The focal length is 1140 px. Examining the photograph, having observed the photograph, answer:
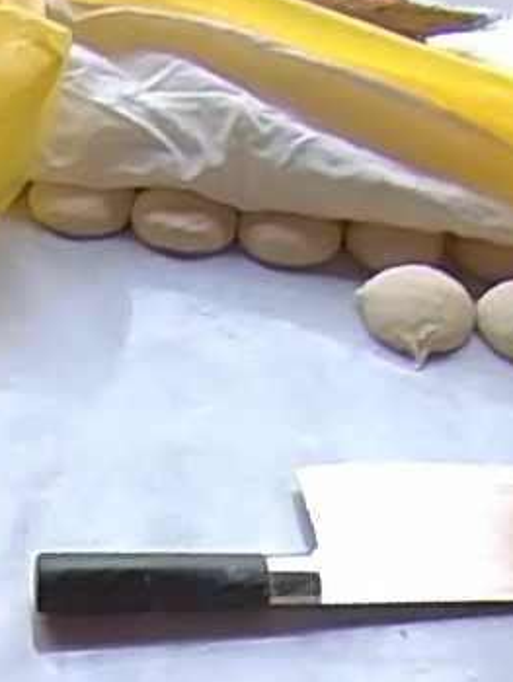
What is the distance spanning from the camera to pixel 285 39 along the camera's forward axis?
698 mm

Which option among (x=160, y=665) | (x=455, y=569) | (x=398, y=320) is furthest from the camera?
(x=398, y=320)

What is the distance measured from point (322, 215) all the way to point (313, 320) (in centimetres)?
7.2

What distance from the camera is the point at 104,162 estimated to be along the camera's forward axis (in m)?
0.666

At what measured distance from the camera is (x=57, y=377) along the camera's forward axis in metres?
0.583

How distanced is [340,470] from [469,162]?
0.826 feet

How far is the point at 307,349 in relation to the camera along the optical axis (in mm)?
625

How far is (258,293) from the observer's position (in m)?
0.660

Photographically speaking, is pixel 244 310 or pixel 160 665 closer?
pixel 160 665

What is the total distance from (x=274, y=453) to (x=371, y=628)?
0.104m

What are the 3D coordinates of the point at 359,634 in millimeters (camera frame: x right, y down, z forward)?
(43, 123, 487)

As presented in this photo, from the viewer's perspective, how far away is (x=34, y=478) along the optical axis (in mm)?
521

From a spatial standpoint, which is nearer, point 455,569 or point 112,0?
point 455,569

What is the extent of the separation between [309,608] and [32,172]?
32.6 cm

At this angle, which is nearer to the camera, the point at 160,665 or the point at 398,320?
the point at 160,665

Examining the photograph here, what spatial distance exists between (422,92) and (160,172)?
0.163m

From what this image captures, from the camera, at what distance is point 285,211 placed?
2.217 feet

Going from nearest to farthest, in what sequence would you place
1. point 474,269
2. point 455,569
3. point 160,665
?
point 160,665 → point 455,569 → point 474,269

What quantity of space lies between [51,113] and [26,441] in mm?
207

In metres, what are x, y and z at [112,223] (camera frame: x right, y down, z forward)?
(-0.086, -0.071, 0.677)

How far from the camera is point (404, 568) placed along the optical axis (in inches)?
19.81

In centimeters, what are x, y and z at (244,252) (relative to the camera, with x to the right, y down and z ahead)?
(-0.7, -5.3, 67.7)

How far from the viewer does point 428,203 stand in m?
0.672
